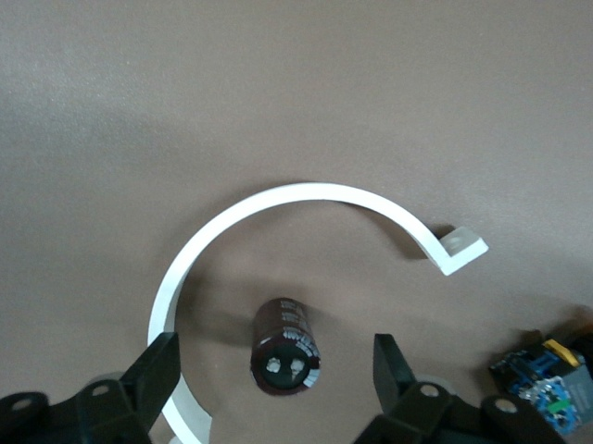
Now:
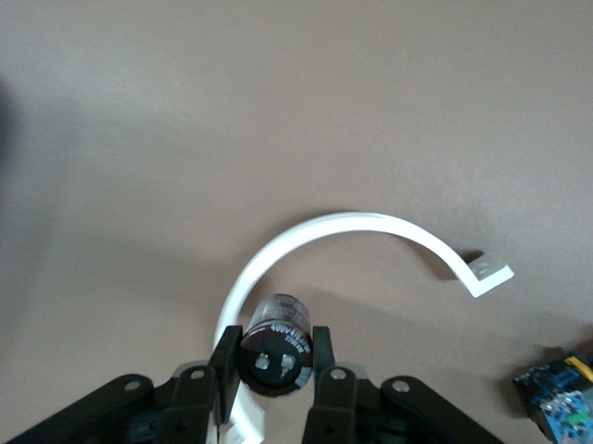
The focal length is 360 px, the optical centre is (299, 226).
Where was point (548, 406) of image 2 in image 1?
[527, 395]
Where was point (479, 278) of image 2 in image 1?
[451, 254]
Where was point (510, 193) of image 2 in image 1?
[483, 161]
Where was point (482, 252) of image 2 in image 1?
[453, 227]
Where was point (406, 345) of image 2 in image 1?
[372, 334]
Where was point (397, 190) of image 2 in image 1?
[357, 157]
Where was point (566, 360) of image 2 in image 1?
[544, 343]
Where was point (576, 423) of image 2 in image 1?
[557, 411]
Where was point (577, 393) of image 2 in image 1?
[557, 379]
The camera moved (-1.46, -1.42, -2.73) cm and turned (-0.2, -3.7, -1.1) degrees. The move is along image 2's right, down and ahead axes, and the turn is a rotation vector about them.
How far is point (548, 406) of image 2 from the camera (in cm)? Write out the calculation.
Same point in image 1: (527, 395)
Lens distortion: small
Without the rotation = (527, 395) rotated by (0.2, 3.7, 1.1) degrees = (557, 406)
Shift in x = 557 - 548 = 9 px, too small to triangulate
Depth by eye ≈ 20.9 cm
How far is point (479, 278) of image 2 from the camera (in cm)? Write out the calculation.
Same point in image 1: (451, 254)
Lens distortion: small
Without the rotation = (451, 254) rotated by (0.2, 3.7, 1.1) degrees = (479, 257)
Shift in y = 257 - 278 = -21 px
Pixels from centre = 257 - 226 = 31 px
Depth = (focal length × move down - pixels from centre × move ahead) / shift = (360 × (-1.42) - 31 × (-2.73)) / (-21) = (-511.2 - (-84.63)) / (-21) = -426.57 / (-21) = 20.3 cm
